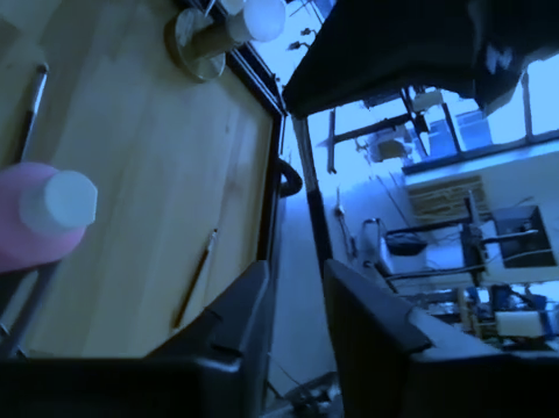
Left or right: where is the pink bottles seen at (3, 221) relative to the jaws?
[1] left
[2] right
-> [1]
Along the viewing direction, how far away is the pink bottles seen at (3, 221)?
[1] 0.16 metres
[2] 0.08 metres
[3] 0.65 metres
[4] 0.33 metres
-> [1]
